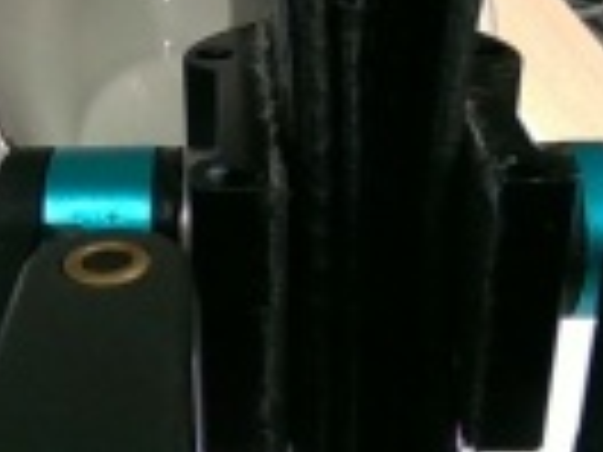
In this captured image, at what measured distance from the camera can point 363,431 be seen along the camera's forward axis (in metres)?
0.100

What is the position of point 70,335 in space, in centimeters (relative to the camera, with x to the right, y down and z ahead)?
(-1.6, 0.7, 6.7)

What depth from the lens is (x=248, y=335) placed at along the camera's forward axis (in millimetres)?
89

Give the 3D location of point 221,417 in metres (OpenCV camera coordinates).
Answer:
(-0.007, 0.018, 0.093)

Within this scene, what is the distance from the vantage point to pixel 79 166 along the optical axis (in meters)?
0.092

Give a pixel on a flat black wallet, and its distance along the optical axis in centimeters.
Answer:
[372, 75], 8.4 centimeters

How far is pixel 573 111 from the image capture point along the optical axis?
39.4cm

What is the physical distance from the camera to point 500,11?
0.407 meters

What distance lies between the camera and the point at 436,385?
0.318 ft

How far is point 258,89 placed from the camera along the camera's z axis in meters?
0.097

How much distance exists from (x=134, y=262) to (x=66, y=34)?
22.3cm

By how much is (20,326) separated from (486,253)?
4.0 cm

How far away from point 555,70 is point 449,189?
329 mm

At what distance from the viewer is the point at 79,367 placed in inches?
2.54

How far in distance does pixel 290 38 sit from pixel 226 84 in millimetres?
20
